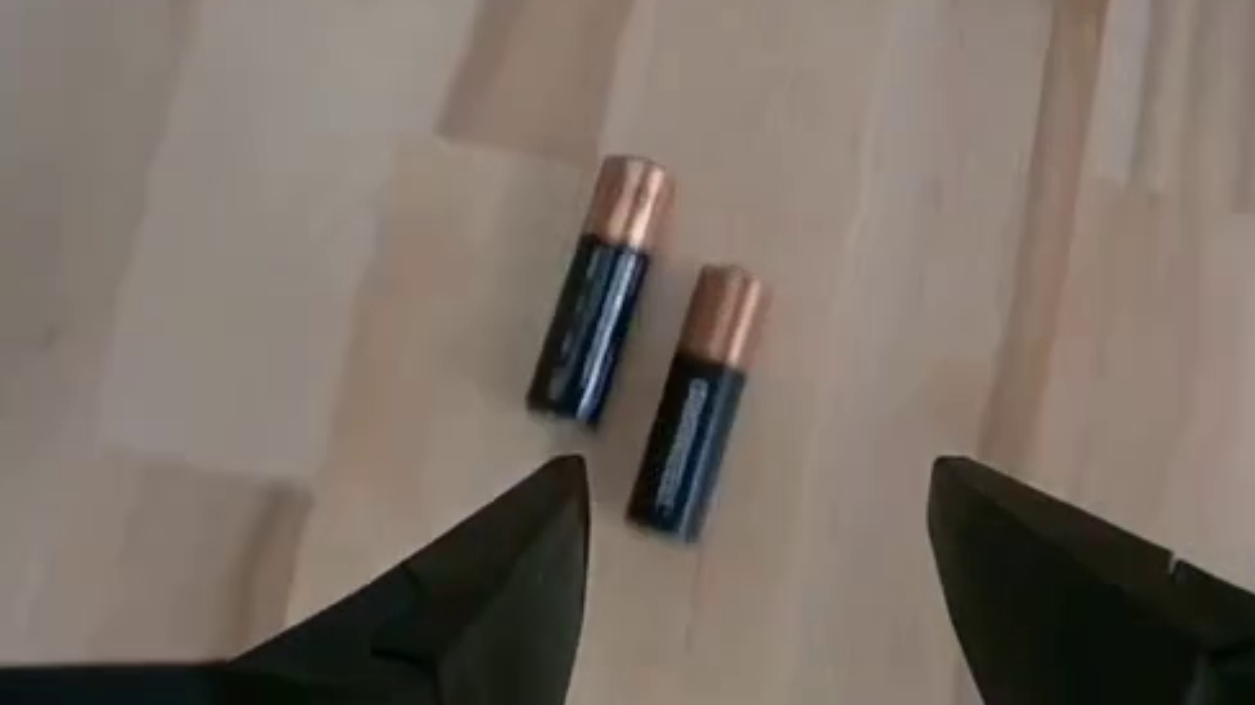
Estimate the dark battery seen at (608, 271)'s real width, not how big it looks in the image. Use a full sentence.
Answer: A gripper closing on the dark battery seen at (608, 271) needs an opening of about 13 mm.
If you measured the dark battery seen at (608, 271) with a tape, what would you get along its longest side? Use a full sentence.
Answer: The longest side of the dark battery seen at (608, 271) is approximately 49 mm.
How far away from the viewer does the dark battery seen at (608, 271) sit? Use a full sentence.
Answer: The depth of the dark battery seen at (608, 271) is 152 mm.
